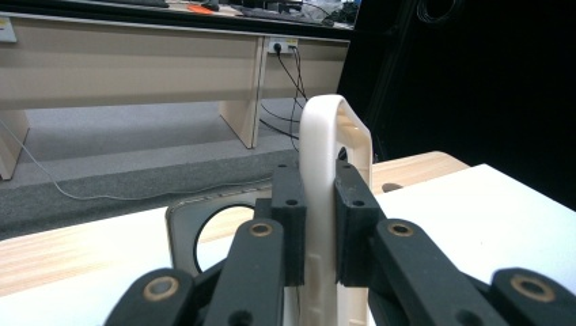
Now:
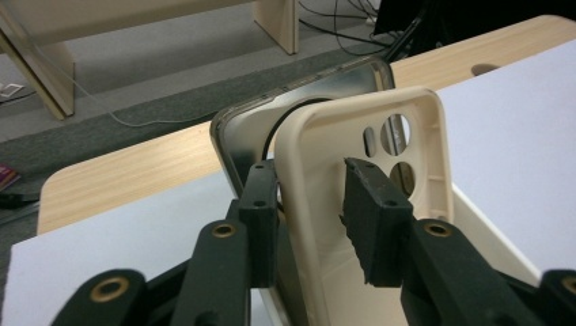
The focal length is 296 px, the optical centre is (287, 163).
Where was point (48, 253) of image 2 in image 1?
out of view
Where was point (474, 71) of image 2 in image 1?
[385, 188]
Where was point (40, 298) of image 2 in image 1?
out of view
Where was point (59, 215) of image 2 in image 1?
out of view
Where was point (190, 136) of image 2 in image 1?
[139, 220]
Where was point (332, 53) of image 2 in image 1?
[286, 152]
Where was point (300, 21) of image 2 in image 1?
[261, 121]
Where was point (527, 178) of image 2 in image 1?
hidden
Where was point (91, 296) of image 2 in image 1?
on the gripper
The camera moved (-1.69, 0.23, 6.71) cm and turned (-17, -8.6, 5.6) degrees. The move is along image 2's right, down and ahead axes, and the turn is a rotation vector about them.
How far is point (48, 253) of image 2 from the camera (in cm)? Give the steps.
In image 1: out of view, so can't triangulate
Depth ≈ 22.1 cm
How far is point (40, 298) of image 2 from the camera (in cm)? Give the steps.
In image 1: out of view, so can't triangulate
Depth ≈ 19.9 cm
